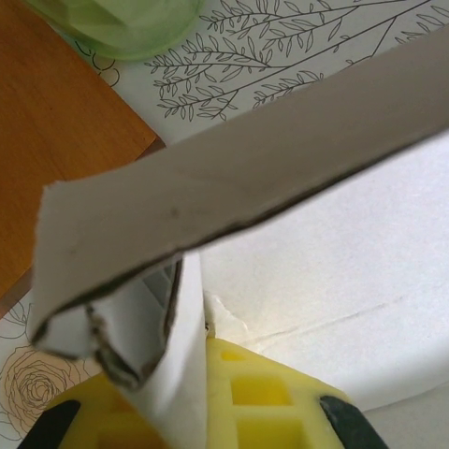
Tell me which way, left or right, the TCP should go for the wooden board at [1, 114].
left
Tell me which way, left or right, the TCP should go for the green cup at [120, 28].
left
Along the direction of approach, how far does the wooden board at [1, 114] lie ahead of the tips?
around 6.6 cm
Going 9 cm along the direction the fingers point: short of the green cup at [120, 28] still? (yes/no)
no
